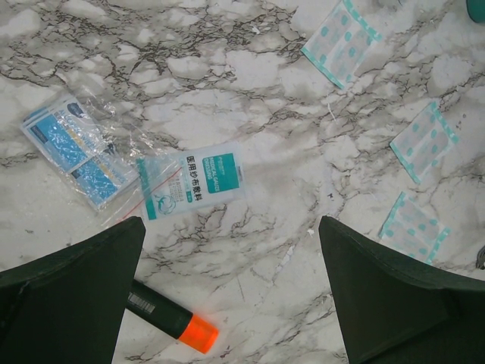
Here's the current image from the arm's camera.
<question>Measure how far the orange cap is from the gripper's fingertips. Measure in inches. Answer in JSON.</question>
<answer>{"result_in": 7.2}</answer>
